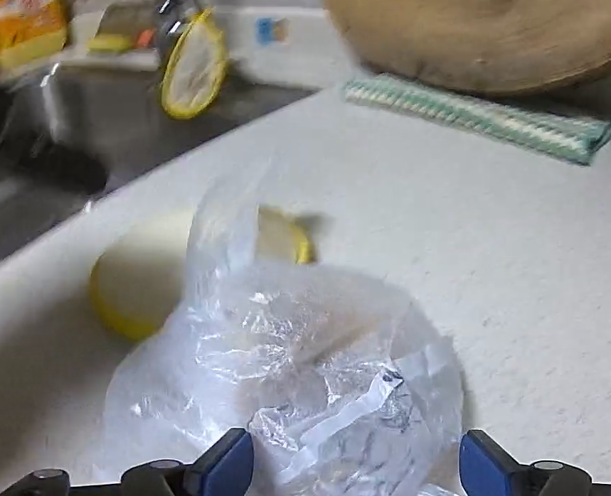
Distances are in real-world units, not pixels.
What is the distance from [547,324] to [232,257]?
15.1 cm

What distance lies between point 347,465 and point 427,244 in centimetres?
18.3

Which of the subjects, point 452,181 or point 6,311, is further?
point 452,181

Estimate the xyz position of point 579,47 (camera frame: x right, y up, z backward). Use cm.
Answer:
(21.9, 17.2, -37.2)

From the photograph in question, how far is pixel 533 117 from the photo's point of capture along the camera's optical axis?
0.43 m

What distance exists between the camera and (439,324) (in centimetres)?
23.5

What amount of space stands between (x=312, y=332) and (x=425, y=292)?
11.7cm

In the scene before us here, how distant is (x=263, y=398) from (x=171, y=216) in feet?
0.66

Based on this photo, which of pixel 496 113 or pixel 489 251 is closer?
pixel 489 251

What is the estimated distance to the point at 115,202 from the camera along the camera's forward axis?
35.7 cm

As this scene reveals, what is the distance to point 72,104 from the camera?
86.7 centimetres

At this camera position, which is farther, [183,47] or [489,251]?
[183,47]

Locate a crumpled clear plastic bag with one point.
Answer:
[303,372]

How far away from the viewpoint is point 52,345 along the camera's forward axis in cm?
24.0

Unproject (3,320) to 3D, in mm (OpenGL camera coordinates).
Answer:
(-170, -35, -259)

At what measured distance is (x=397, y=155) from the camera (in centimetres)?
38.8

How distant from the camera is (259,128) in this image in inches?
17.63

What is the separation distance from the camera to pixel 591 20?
359mm
